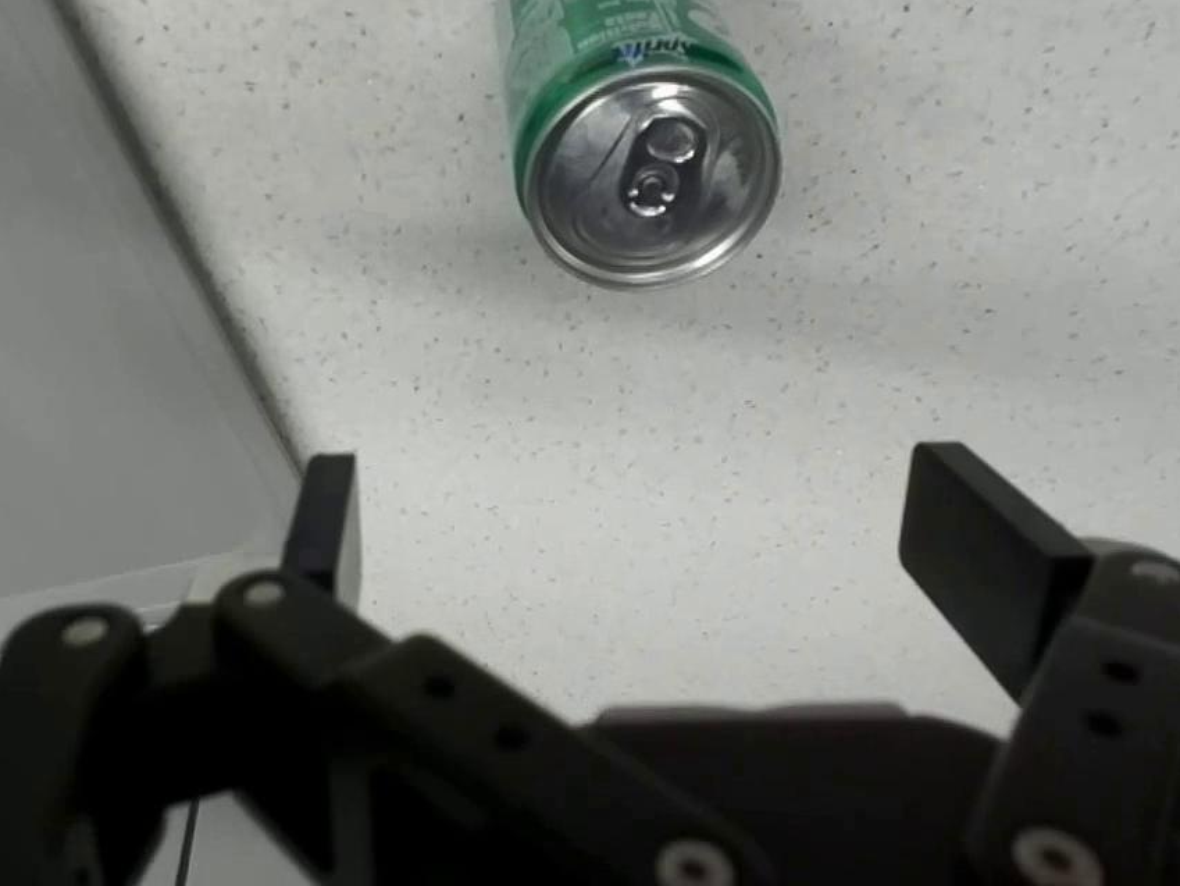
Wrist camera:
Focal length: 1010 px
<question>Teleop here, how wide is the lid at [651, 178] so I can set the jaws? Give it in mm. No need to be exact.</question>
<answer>52 millimetres</answer>
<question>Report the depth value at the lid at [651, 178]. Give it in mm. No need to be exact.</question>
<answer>213 millimetres</answer>
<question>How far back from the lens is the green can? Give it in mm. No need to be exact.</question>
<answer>204 millimetres</answer>
